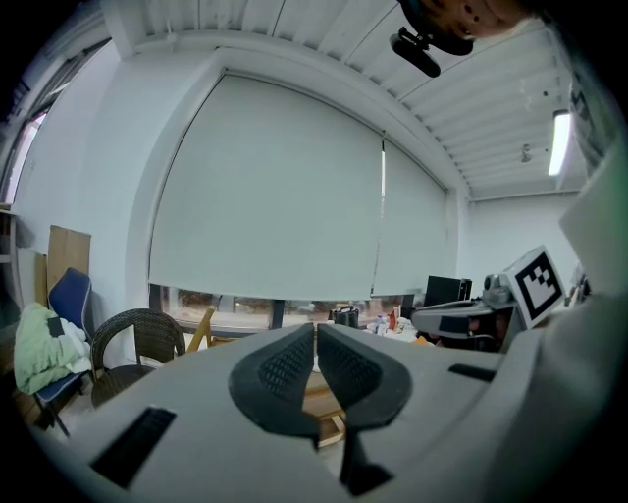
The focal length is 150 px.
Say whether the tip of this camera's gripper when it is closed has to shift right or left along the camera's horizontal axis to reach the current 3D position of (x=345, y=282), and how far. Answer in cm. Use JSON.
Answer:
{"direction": "right", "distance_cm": 26.1}

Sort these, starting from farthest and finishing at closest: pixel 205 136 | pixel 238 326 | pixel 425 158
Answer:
pixel 425 158 → pixel 238 326 → pixel 205 136

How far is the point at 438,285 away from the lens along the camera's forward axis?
4.385ft

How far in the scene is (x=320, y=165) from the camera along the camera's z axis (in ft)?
3.621

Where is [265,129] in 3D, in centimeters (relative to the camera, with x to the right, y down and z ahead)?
(-37.0, -93.7, 91.4)

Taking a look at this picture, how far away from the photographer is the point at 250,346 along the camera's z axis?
0.237ft

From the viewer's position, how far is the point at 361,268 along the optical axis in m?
1.281

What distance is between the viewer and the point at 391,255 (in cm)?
146.4

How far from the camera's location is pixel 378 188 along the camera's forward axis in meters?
1.371

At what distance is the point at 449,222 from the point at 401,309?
1.994 metres

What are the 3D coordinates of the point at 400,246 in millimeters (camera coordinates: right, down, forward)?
(986, -63, 1541)

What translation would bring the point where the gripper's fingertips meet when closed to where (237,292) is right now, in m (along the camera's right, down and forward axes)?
(-0.498, 0.209, 0.770)

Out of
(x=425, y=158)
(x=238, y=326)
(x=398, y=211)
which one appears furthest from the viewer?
(x=425, y=158)

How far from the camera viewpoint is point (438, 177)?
2022 millimetres

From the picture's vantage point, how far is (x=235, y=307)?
1162 mm

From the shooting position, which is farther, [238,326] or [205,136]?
[238,326]

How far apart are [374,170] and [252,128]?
1.183 m

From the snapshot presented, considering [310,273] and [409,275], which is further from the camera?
[409,275]

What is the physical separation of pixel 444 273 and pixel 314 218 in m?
2.681

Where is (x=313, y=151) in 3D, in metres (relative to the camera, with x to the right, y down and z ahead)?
(-0.003, -0.816, 1.077)

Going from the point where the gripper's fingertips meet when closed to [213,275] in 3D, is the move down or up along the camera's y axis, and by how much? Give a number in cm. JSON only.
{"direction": "down", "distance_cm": 9.6}

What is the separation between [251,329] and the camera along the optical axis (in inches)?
41.35

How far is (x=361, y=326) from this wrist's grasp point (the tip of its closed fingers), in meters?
1.605

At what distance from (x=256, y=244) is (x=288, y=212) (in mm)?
310

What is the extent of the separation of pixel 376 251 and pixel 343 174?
77.4cm

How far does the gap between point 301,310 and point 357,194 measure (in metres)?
1.237

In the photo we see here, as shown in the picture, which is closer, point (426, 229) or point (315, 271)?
point (315, 271)
